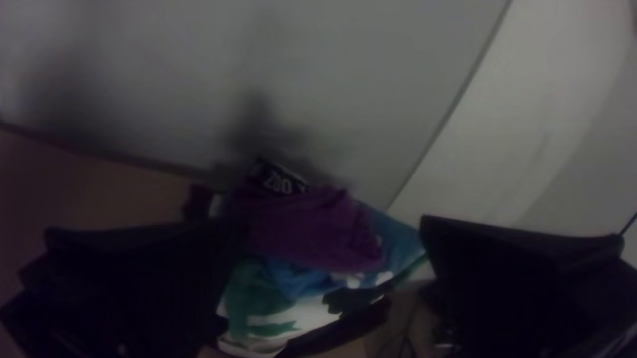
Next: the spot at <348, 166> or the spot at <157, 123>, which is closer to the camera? the spot at <157, 123>
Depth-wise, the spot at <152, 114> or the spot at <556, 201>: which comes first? the spot at <152, 114>
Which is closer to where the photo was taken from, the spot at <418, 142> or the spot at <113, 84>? the spot at <113, 84>
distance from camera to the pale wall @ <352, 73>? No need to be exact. 591mm
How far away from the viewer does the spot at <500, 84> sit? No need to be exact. 650mm
